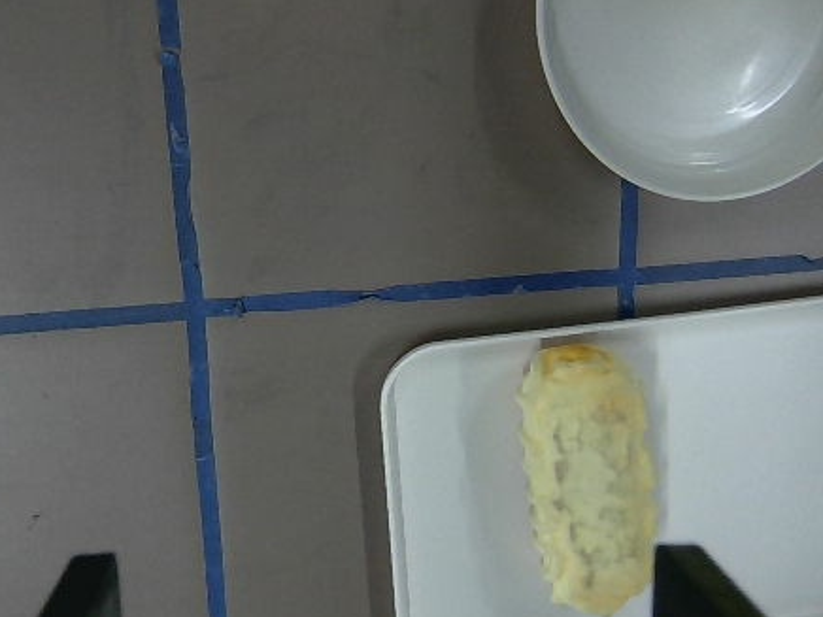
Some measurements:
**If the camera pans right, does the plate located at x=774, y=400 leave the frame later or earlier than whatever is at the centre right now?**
later

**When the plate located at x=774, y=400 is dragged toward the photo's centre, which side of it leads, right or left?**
left

